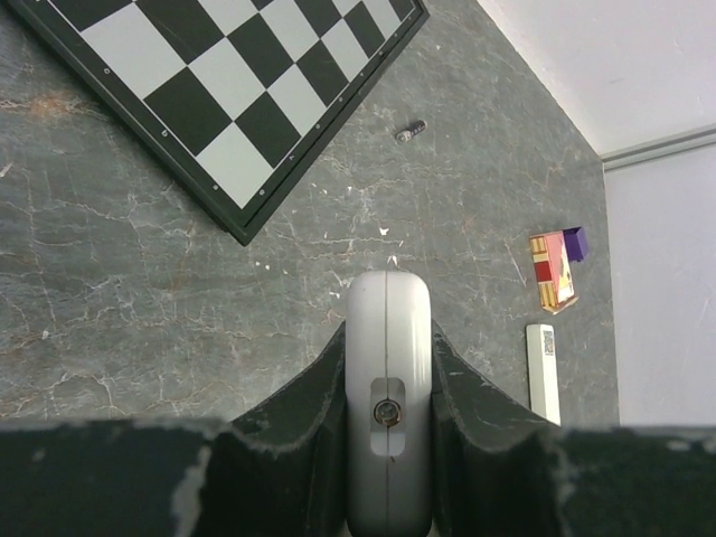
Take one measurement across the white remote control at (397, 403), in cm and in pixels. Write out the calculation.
Actual size: about 1.5 cm
Edge pixels: (347, 403), (430, 403)
Size in pixels = 430 - 347 = 83 px
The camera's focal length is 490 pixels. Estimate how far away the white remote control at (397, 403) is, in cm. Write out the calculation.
Depth = focal length * actual size / size in pixels = 490 * 1.5 / 83 = 8.9 cm
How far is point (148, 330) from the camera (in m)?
0.241
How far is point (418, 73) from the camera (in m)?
0.465
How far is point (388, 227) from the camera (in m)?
0.398
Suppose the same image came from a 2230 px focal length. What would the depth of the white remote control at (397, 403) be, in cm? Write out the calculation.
Depth = focal length * actual size / size in pixels = 2230 * 1.5 / 83 = 40.3 cm
